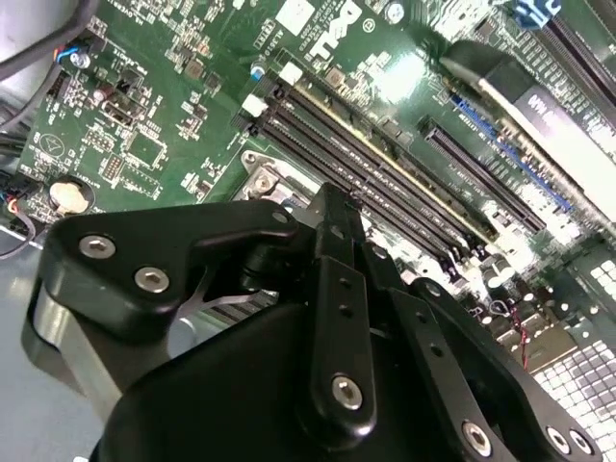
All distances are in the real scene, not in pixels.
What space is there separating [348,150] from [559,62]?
0.10 m

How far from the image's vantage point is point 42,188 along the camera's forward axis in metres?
0.21

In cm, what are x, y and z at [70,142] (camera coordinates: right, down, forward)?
(-12.1, -4.4, 19.4)

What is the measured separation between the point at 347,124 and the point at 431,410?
0.14 meters

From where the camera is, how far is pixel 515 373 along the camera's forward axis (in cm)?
9.1

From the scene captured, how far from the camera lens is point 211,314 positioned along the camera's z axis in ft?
0.84

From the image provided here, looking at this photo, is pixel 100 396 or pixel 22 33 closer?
pixel 100 396

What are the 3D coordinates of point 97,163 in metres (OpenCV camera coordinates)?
(-0.110, -0.035, 0.200)

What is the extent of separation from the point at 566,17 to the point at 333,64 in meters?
0.10

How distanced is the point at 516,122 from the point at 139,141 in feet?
0.55

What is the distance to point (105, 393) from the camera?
6.4 cm

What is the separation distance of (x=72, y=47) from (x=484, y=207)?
0.21 meters

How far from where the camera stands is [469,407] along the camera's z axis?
0.231ft

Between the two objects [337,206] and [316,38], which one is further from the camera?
[316,38]

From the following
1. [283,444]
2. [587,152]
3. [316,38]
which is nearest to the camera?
[283,444]

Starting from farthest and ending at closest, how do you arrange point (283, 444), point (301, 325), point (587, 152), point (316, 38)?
point (316, 38), point (587, 152), point (301, 325), point (283, 444)

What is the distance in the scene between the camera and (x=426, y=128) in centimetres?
18.1

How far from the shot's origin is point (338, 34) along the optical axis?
164mm

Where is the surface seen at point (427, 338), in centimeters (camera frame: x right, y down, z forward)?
(2.7, 2.5, 8.5)

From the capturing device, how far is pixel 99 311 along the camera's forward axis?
68mm

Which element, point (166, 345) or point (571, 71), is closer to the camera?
point (166, 345)

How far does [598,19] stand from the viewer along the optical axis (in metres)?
0.16

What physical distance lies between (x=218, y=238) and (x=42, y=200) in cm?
17.8
